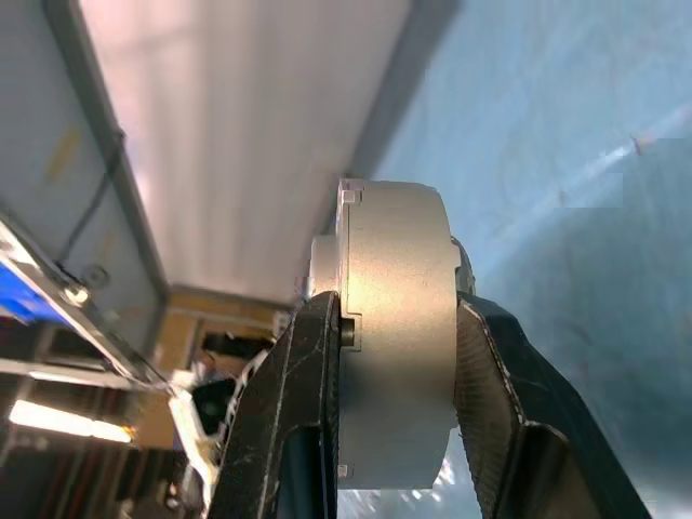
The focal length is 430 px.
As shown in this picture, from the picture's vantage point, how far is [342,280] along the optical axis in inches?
3.52

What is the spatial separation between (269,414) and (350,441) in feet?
0.12

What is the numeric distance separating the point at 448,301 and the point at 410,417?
2.6cm

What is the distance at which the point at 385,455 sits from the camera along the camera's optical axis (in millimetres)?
95

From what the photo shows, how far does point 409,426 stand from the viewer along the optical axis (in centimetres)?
9.0

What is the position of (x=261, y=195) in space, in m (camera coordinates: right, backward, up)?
(-0.173, -0.910, 0.144)

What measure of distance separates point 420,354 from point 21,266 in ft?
1.81

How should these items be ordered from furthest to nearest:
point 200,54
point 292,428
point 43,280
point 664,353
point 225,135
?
point 225,135 > point 200,54 > point 43,280 > point 664,353 > point 292,428

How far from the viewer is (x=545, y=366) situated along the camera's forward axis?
0.07 metres

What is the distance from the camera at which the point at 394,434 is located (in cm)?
9.1

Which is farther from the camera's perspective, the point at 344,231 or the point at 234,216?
the point at 234,216

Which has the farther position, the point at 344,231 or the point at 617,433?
the point at 617,433

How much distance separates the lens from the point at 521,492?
6.5cm

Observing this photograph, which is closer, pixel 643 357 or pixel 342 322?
pixel 342 322

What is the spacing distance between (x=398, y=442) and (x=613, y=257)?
0.09m

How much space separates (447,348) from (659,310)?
2.72 inches

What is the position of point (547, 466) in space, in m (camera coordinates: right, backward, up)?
(0.029, -0.061, -0.029)

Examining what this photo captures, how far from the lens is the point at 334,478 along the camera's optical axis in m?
0.07

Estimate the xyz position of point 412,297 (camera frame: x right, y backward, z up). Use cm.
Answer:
(1.4, -8.7, -0.7)

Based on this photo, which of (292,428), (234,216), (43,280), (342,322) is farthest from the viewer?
(234,216)

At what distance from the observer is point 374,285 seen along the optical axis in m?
0.09

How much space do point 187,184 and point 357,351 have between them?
88.9 cm

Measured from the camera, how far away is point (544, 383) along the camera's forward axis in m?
0.07
